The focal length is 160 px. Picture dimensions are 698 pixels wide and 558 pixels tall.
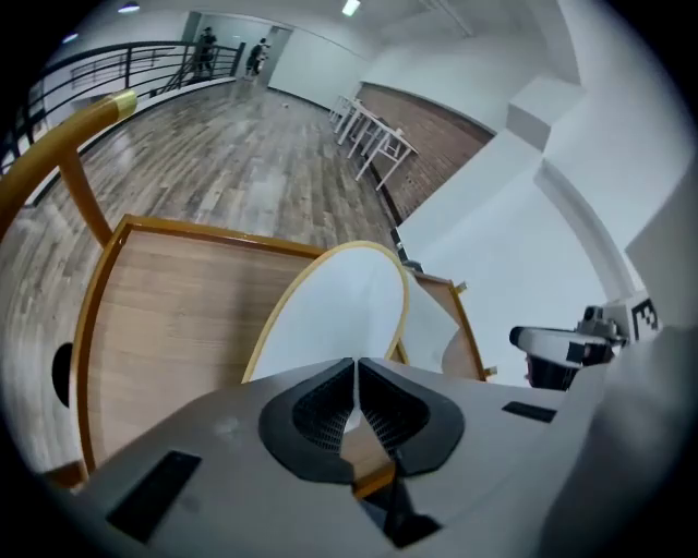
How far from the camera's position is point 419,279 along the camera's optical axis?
345mm

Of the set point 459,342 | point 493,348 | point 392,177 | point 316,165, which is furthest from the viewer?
point 392,177

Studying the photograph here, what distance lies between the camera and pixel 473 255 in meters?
1.14

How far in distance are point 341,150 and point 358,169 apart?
54.8 cm

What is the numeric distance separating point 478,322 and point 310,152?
2.60 meters

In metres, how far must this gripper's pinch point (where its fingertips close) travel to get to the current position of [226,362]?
0.12

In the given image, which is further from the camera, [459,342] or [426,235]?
[426,235]

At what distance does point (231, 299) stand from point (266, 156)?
73.21 inches

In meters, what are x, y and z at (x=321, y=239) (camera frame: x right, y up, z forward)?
(-0.233, 0.288, 1.180)

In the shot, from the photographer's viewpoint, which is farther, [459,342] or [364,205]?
[364,205]

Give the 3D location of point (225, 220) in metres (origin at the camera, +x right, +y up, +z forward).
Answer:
(-0.778, 0.353, 0.831)

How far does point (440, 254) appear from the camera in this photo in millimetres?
1391

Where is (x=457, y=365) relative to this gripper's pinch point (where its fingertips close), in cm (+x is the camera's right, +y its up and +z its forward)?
(20.9, -12.9, 17.8)

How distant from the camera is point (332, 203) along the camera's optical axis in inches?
57.87

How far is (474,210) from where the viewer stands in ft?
3.42

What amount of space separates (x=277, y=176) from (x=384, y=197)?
4.851 ft

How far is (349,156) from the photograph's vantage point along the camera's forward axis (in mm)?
2310

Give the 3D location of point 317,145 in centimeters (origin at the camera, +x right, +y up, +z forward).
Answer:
(-51.8, 196.8, 202.7)

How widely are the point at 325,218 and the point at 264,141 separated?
4.375ft

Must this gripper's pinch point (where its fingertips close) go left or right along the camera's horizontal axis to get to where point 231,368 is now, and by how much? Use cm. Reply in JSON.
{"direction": "left", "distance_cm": 11.7}

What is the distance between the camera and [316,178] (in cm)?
155.1

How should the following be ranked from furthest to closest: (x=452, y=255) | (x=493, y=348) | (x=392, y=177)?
(x=392, y=177), (x=452, y=255), (x=493, y=348)

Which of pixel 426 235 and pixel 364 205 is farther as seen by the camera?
pixel 364 205

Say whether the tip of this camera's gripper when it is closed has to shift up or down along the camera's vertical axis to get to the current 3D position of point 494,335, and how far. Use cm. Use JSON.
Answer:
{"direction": "down", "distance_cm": 37.1}

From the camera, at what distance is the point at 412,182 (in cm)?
179.7

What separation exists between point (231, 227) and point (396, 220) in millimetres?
1764

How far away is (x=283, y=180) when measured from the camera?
126.8 centimetres
